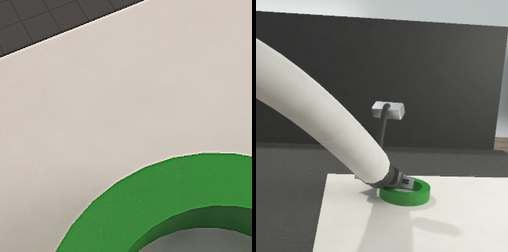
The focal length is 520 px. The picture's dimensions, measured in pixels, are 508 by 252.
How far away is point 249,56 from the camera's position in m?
0.211

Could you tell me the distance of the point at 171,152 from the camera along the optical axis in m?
0.190

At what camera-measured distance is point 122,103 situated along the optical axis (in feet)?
0.646

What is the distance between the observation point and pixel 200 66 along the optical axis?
207 millimetres

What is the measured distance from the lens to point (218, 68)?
20.7cm

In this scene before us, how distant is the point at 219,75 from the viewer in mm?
206

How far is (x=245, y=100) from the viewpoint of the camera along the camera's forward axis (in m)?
0.202

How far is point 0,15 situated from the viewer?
21.2 cm
